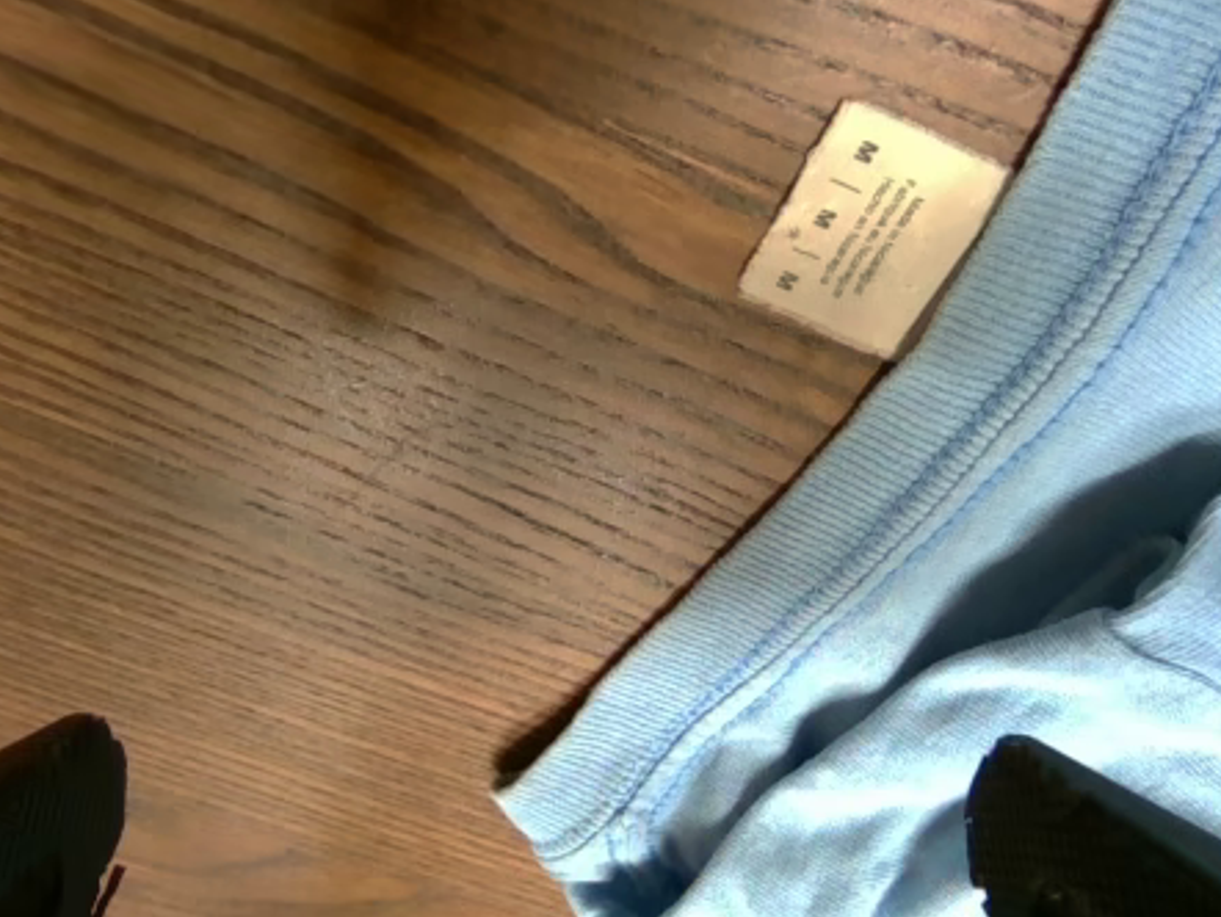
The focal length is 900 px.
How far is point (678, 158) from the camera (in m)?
0.11
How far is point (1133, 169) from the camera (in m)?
0.10
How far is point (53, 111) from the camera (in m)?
0.11
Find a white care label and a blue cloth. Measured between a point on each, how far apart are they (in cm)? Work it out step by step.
White care label: pixel (890, 203), depth ≈ 10.7 cm
Blue cloth: pixel (1092, 548), depth ≈ 13.2 cm
Difference across the image ≈ 5.9 cm
Depth difference = 13.2 - 10.7 = 2.5 cm
Total distance = √(difference across the image² + depth difference²) = √(5.9² + 2.5²) = 6.4 cm
